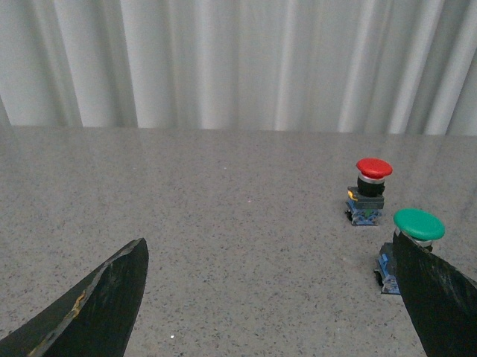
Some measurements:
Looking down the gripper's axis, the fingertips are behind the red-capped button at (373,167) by 21.6 cm.
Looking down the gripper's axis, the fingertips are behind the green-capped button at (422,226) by 11.1 cm.
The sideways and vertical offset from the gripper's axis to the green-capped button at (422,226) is 14.0 cm to the right and 8.4 cm down.
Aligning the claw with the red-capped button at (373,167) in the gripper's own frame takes 14.2 cm to the right and 8.4 cm down.
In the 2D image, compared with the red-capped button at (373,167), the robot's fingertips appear lower.
